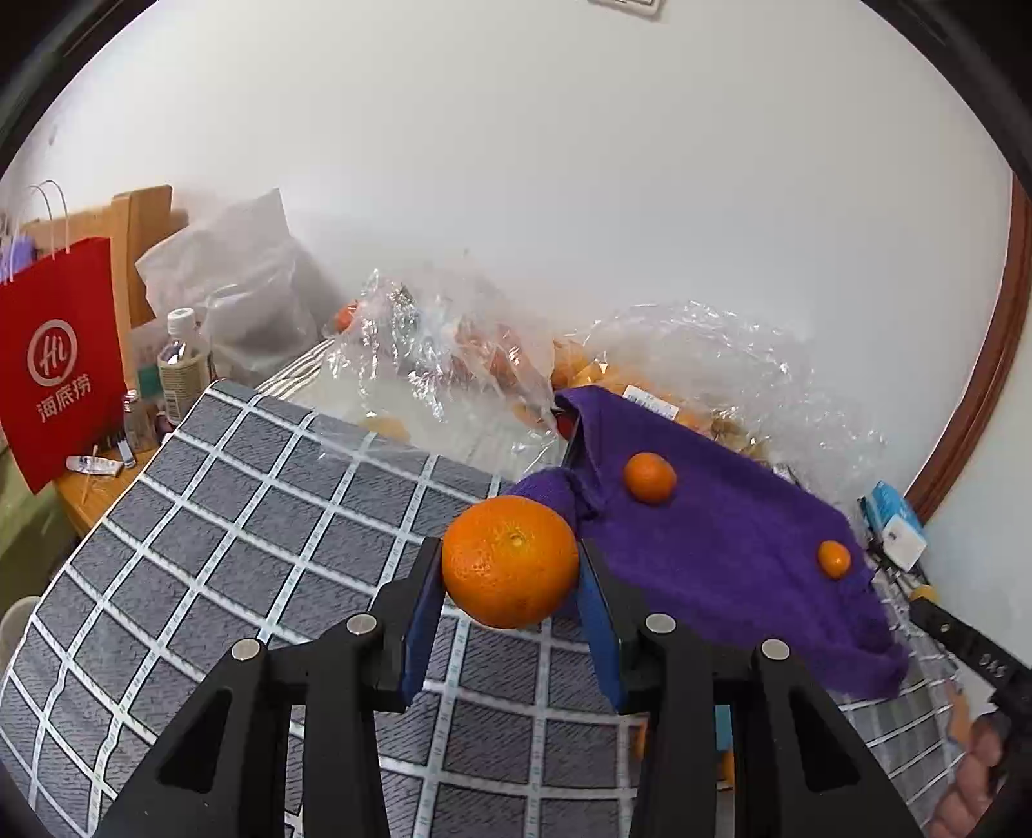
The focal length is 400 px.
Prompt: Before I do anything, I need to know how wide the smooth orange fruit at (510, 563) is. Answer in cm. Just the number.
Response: 3.7

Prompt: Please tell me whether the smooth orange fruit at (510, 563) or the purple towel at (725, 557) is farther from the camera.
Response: purple towel

